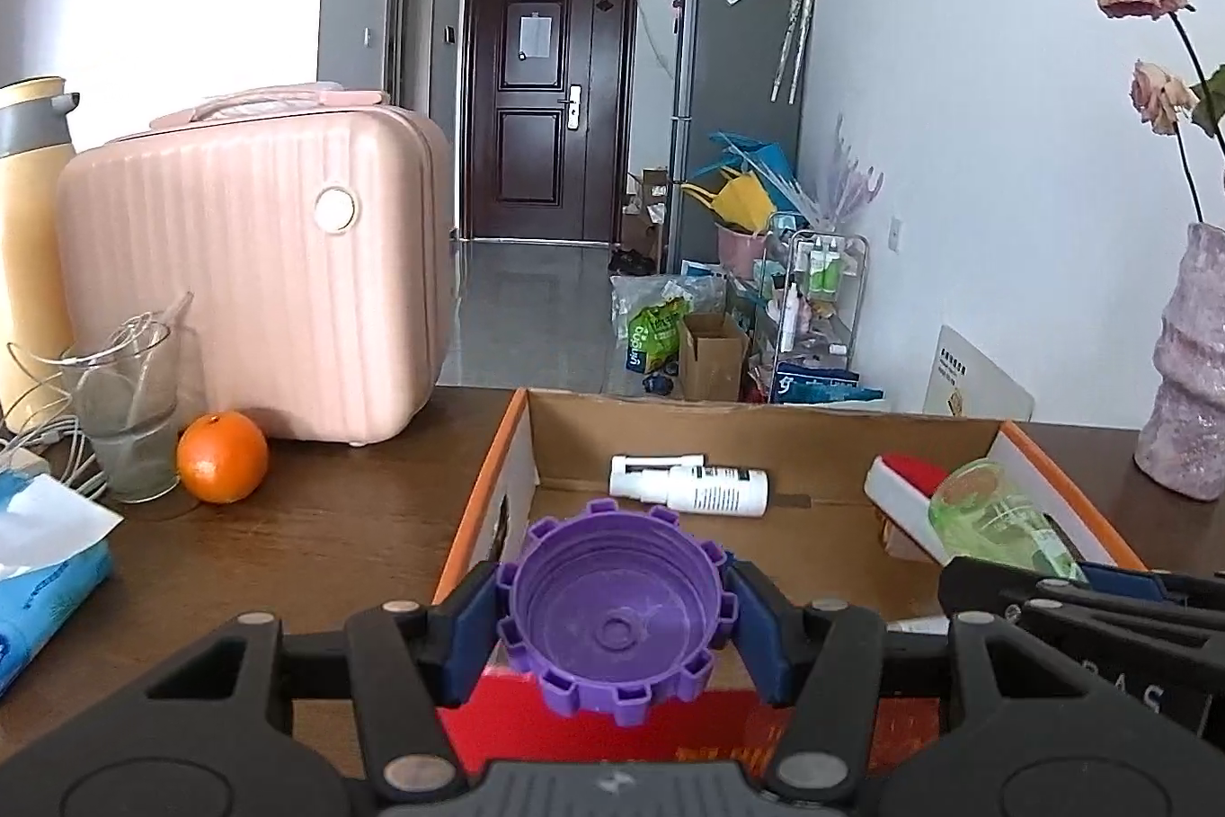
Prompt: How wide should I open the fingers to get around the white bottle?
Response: That'd be about 3.6 centimetres.

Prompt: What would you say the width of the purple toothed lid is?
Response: Roughly 4.7 centimetres.

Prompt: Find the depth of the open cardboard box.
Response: The open cardboard box sits about 28.3 centimetres away.

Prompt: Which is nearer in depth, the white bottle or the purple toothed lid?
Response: The purple toothed lid is closest.

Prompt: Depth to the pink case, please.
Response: It's roughly 38.8 centimetres from the lens.

